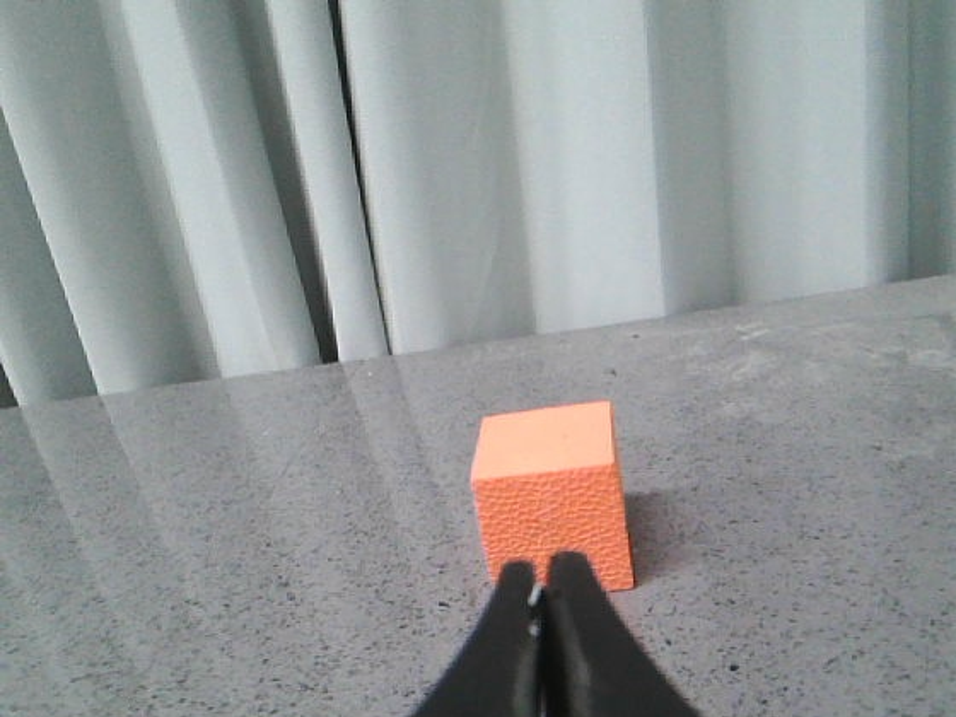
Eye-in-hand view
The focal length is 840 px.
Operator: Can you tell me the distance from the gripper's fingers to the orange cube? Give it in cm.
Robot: ~21.1 centimetres.
